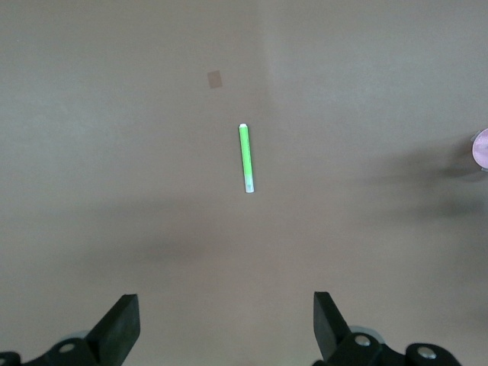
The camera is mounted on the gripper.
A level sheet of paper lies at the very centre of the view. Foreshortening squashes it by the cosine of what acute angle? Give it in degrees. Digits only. 9
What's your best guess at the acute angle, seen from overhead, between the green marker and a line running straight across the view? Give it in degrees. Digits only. 84
